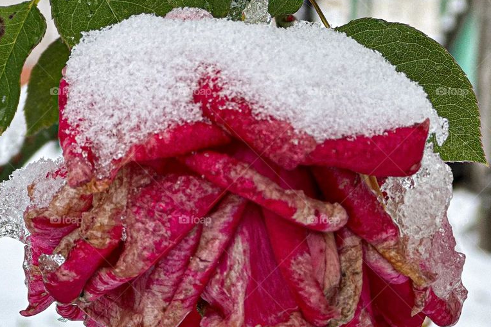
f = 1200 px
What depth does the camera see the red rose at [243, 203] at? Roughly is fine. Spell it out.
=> Twenty-two centimetres
